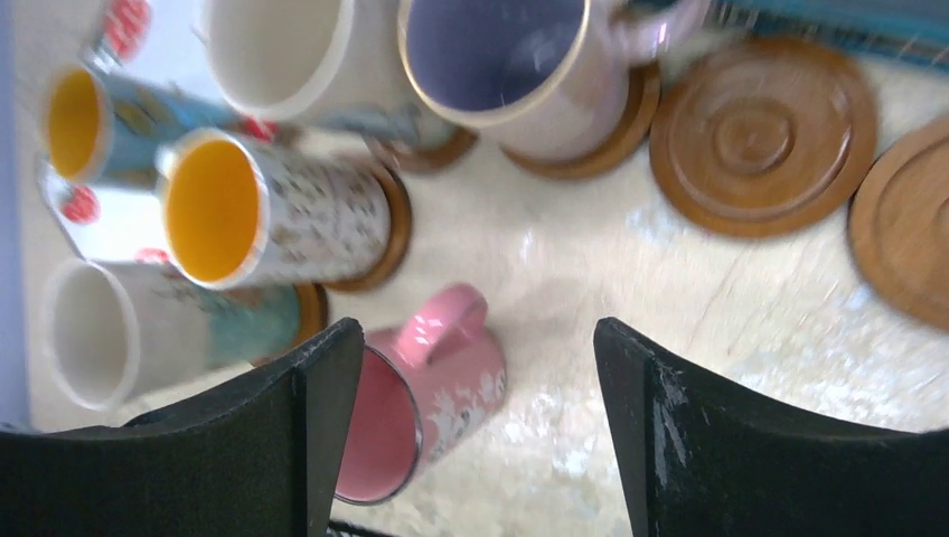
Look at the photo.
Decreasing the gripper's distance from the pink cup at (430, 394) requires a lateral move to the left.
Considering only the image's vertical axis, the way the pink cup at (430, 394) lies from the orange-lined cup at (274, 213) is down.
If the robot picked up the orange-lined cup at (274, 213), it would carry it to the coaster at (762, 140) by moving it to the right in the frame.
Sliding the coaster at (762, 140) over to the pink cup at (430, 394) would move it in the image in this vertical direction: down.
